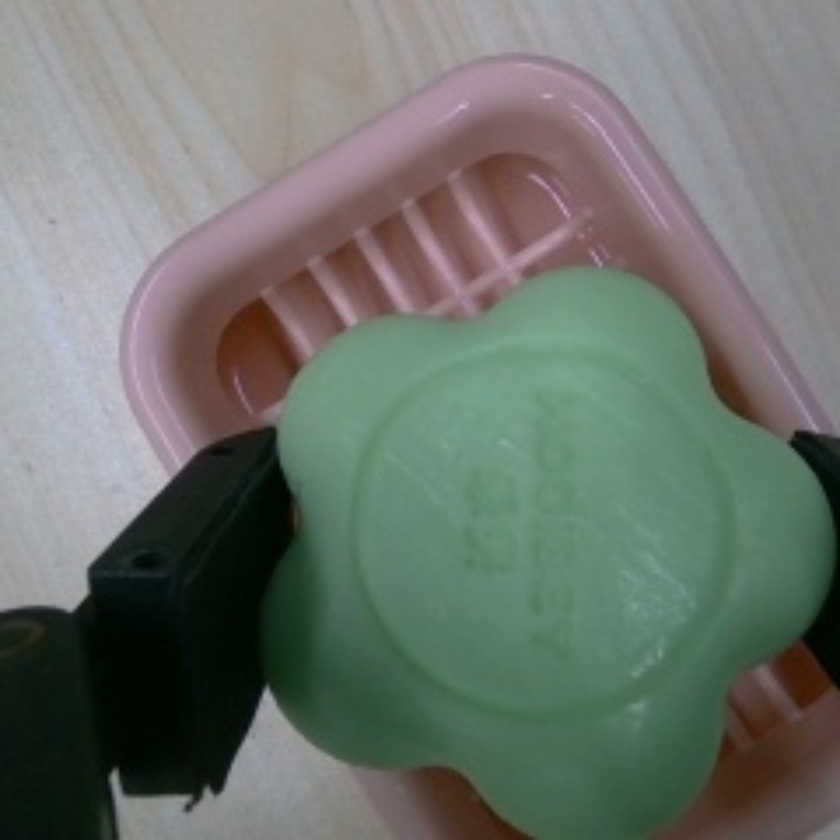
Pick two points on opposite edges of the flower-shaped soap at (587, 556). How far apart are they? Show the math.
True span: about 5.5 cm
Opposite edges: (280, 436), (792, 637)
Apparent span = sqrt((792 - 280)^2 + (637 - 436)^2) = 550 px
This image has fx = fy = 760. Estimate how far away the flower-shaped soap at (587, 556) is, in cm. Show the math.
Depth = focal length * true span / apparent span = 760 * 5.5 / 550 = 7.6 cm
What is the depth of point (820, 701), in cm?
11.9
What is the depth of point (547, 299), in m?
0.078
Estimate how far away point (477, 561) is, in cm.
7.2
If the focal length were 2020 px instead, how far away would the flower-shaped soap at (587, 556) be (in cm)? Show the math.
Depth = focal length * true span / apparent span = 2020 * 5.5 / 550 = 20.2 cm
